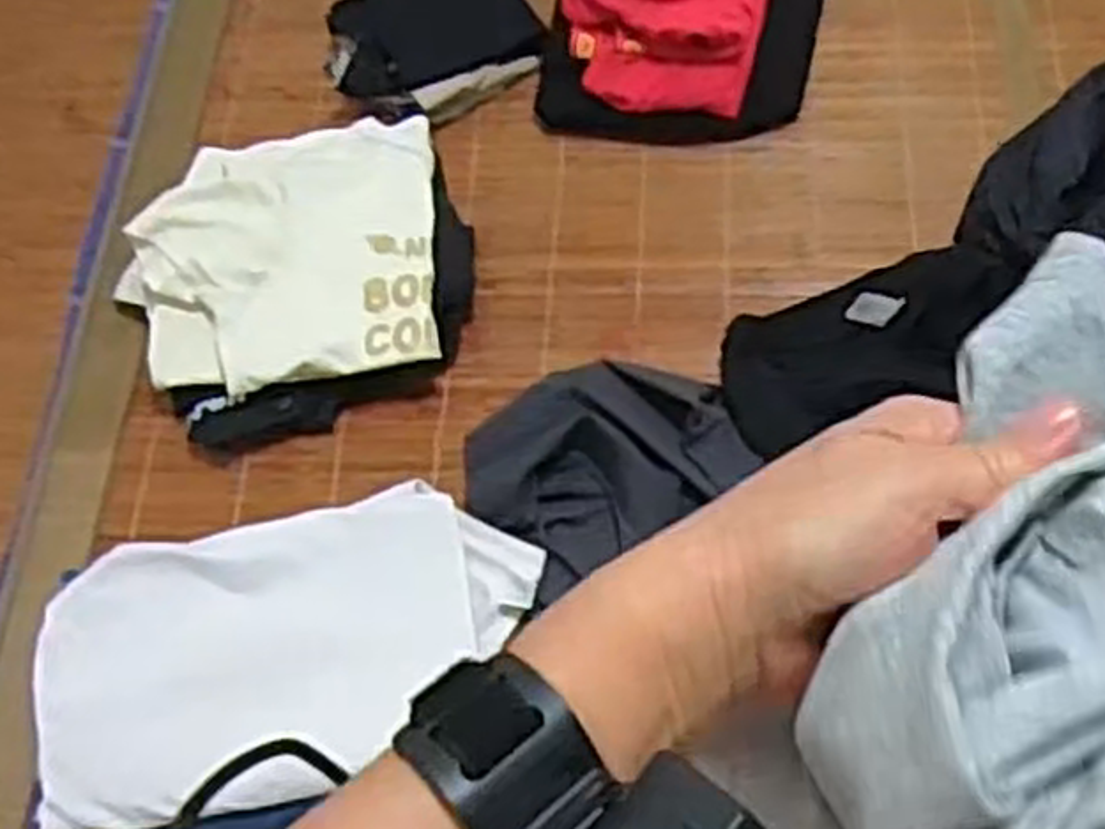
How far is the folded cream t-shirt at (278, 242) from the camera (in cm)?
97.4
